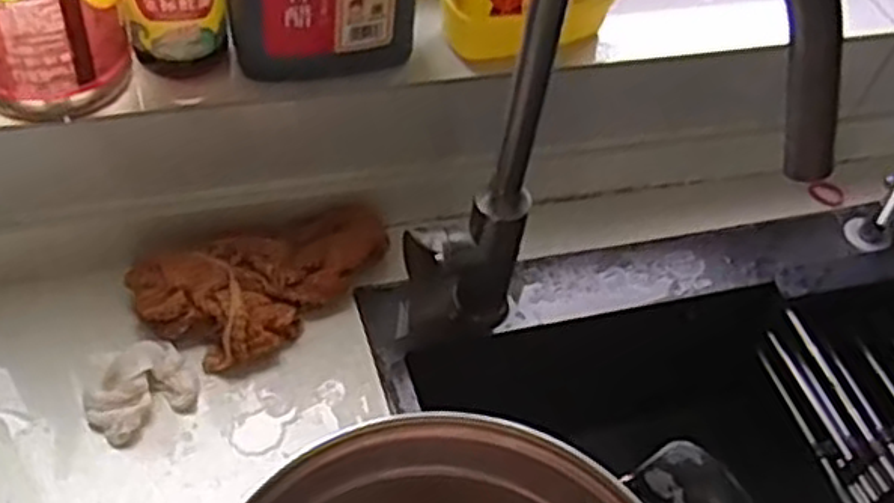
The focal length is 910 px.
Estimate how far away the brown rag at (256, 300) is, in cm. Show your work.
Edges: (131, 308), (389, 240)
Actual size ≈ 21.4 cm
Size in pixels = √((389 − 131)² + (308 − 240)²) = 267 px
Distance = focal length × actual size ÷ size in pixels = 910 × 21.4 ÷ 267 = 72.9 cm
